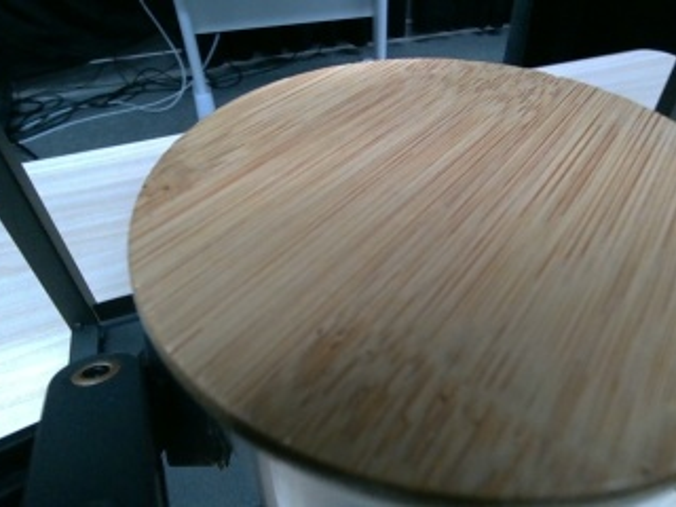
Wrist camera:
> which is nearer, the spot at pixel (254, 43) or the spot at pixel (83, 282)
The spot at pixel (83, 282).
> Find the depth of the spot at pixel (157, 43). Give it in meters.
1.92 meters.
> Looking at this photo, what's the depth of the spot at pixel (322, 34) (meters)?
2.14 meters.
> how far between the spot at pixel (191, 121) and the spot at pixel (167, 83)
Give it in meters.
0.38 meters.
> Give the depth of the spot at pixel (167, 83) relative to the camera. Give it in meters.
2.01 meters.
> Guess how far the spot at pixel (191, 121) is from the lens. Give it in meters.
1.76 meters.
> Estimate depth: the spot at pixel (132, 85). Give it in meters.
2.01 meters.
> Determine the distance from the spot at pixel (322, 34) to the spot at pixel (254, 43). Give it in meters.
0.32 meters.
